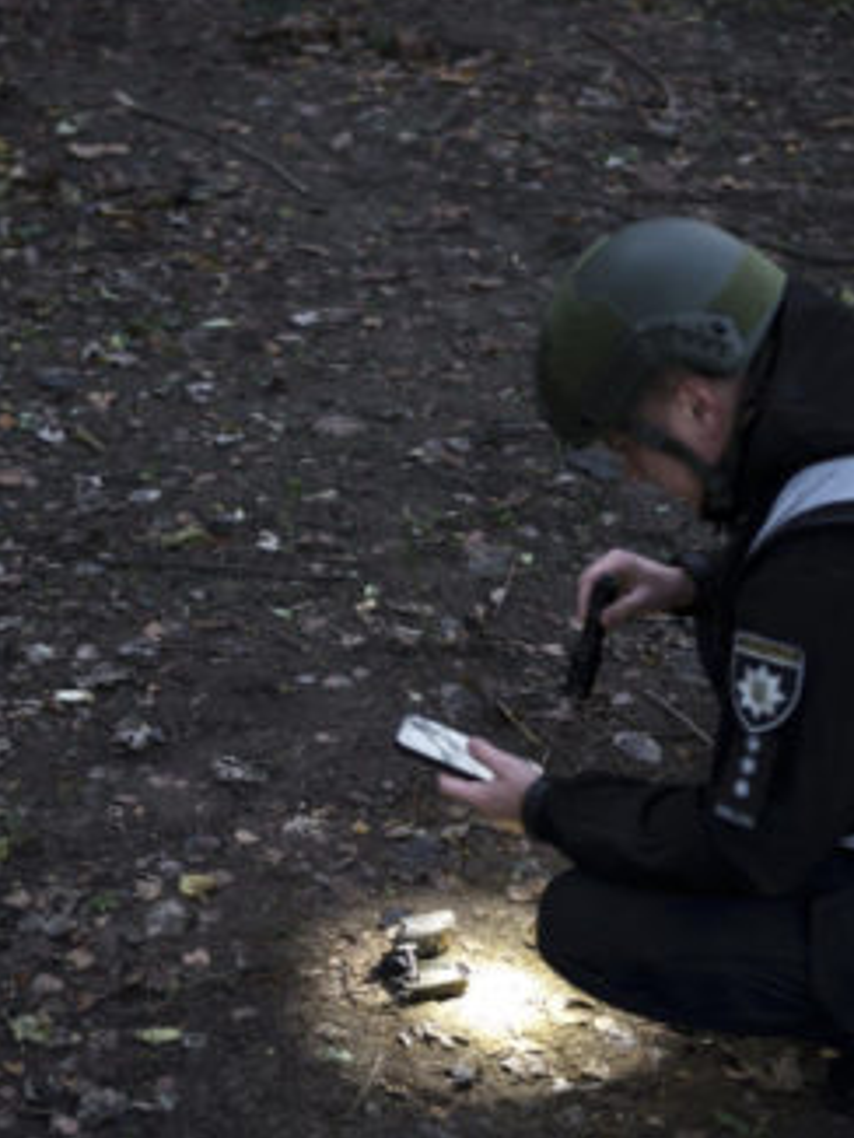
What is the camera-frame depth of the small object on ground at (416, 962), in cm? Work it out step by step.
Edges: (374, 969), (469, 969)
Physical size across the line of sight ~ 23.2 cm
Size in pixels = 469 - 374 = 95 px
Focal length ~ 1540 px
Distance from the camera = focal length * physical size / size in pixels = 1540 * 23.2 / 95 = 376.1 cm
